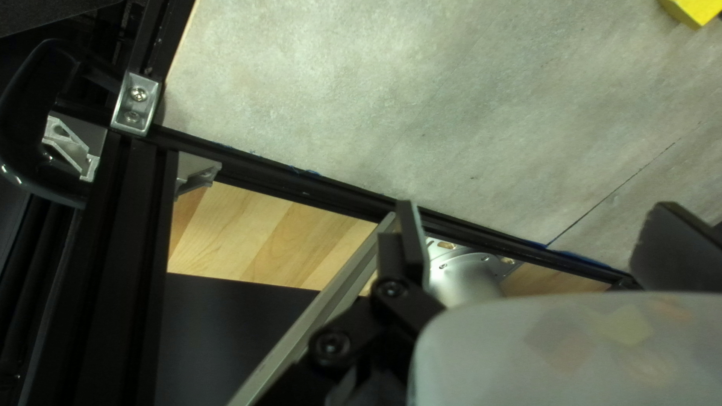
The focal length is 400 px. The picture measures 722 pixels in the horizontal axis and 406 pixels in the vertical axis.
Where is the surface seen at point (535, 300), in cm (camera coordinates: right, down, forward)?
(3.5, 2.0, 8.0)

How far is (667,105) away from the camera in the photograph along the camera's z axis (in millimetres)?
388

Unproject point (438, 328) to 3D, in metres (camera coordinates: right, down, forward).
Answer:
(0.015, 0.024, 0.076)

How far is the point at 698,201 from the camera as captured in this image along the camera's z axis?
0.557 metres

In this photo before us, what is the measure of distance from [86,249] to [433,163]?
268mm

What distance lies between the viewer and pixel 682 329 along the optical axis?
7.3 centimetres

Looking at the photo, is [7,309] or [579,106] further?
[7,309]

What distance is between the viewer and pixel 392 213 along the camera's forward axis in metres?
0.367

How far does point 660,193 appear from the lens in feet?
1.672

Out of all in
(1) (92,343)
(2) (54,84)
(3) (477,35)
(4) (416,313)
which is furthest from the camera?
(2) (54,84)

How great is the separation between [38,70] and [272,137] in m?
0.180

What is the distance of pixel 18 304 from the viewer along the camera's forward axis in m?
0.432

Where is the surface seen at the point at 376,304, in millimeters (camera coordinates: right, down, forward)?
(4, 26, 103)

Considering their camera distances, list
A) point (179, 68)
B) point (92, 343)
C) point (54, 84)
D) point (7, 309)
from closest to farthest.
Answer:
point (92, 343)
point (179, 68)
point (54, 84)
point (7, 309)

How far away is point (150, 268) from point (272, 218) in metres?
0.175

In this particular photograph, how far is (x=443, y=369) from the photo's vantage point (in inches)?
2.71

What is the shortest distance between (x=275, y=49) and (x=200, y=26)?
4.4 centimetres

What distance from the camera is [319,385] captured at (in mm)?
89

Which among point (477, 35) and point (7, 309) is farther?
point (7, 309)

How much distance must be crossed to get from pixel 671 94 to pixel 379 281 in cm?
41.5

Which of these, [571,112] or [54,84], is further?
[571,112]

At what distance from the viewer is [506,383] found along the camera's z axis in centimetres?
6.6

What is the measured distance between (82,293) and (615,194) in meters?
0.529
